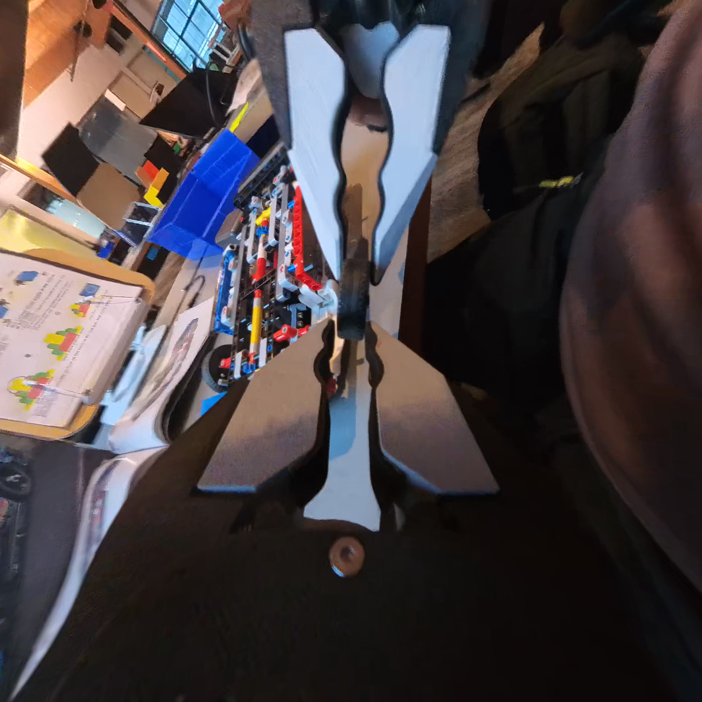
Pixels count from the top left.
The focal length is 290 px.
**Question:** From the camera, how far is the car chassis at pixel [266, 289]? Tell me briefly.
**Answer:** It's roughly 0.228 meters from the lens.

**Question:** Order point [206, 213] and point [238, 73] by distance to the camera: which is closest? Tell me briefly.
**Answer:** Closer: point [206, 213]

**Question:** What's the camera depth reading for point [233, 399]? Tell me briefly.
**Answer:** Approximately 0.087 meters.

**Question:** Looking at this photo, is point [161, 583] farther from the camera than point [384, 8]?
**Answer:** no

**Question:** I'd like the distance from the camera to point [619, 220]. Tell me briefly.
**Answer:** Point [619, 220] sits about 0.140 meters away.

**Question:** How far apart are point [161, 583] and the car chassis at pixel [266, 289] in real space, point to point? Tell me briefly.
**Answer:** Roughly 0.203 meters in a straight line.

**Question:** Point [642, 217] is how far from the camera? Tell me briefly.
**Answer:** The camera is 0.127 meters from point [642, 217].

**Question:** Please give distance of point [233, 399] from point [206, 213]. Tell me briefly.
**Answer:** Looks like 0.866 meters.

